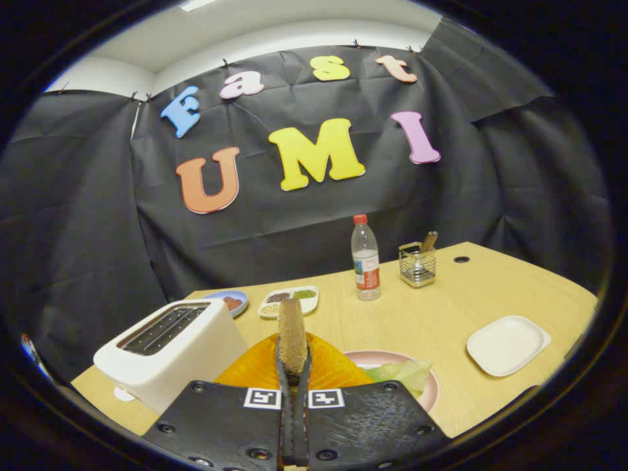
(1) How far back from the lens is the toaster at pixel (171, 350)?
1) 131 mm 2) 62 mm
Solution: 1) 131 mm
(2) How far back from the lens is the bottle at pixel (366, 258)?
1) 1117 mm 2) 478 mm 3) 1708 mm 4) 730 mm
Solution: 2) 478 mm
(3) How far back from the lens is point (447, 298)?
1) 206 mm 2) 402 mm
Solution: 2) 402 mm
